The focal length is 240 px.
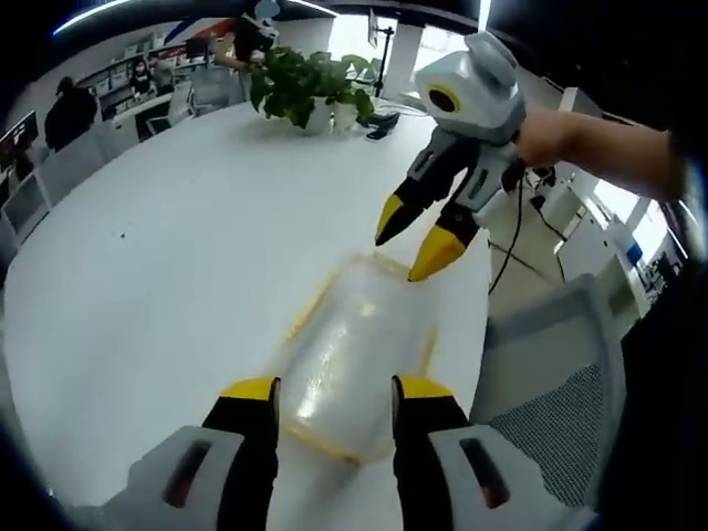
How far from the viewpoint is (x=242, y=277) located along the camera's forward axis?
10.78 inches

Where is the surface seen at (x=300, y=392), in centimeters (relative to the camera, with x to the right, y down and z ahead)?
(-4.5, 11.9, 20.2)

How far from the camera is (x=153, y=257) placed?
10.39 inches

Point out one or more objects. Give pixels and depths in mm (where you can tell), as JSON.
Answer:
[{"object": "clear plastic food container", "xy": [347, 360]}, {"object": "potted green plant", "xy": [304, 84], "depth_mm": 455}, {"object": "white table", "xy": [167, 277], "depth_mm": 250}, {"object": "grey mesh chair", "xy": [553, 376]}]

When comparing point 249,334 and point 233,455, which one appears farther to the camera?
point 249,334

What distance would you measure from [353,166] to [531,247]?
252.3cm

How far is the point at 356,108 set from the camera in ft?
1.84

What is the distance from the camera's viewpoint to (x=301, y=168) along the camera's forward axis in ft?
1.53

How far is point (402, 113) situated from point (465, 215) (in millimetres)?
1347

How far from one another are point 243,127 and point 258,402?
0.82 meters

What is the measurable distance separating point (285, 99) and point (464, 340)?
681 mm

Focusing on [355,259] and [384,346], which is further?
[355,259]

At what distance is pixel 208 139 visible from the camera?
1.801 ft

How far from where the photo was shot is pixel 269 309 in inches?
9.98

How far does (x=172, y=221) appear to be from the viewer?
0.31m

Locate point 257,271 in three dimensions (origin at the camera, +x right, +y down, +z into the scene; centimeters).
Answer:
(-11.4, 0.4, 28.3)

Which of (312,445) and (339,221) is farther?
(339,221)

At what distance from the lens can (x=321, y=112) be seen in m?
0.57
